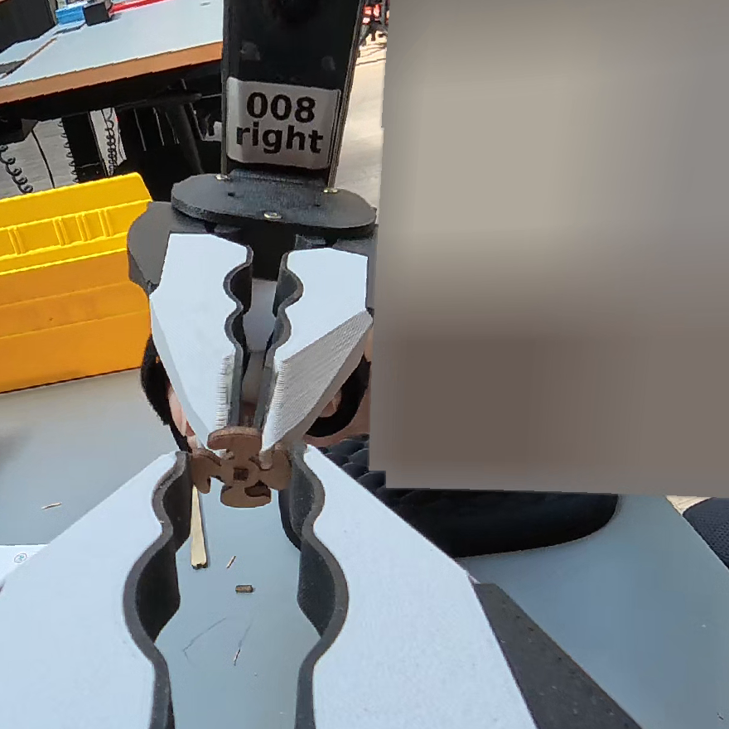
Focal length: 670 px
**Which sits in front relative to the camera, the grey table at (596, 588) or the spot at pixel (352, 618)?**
Pretty sure it's the spot at pixel (352, 618).

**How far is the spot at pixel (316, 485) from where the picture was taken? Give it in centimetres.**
Depth: 11.6 centimetres.

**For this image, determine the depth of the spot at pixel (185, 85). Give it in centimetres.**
Its depth is about 171.5 centimetres.

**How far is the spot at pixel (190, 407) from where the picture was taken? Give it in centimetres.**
The spot at pixel (190, 407) sits about 15.3 centimetres away.

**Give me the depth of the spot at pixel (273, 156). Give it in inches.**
The spot at pixel (273, 156) sits about 10.7 inches away.

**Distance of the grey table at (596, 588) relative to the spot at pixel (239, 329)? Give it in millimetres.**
Around 242 millimetres.

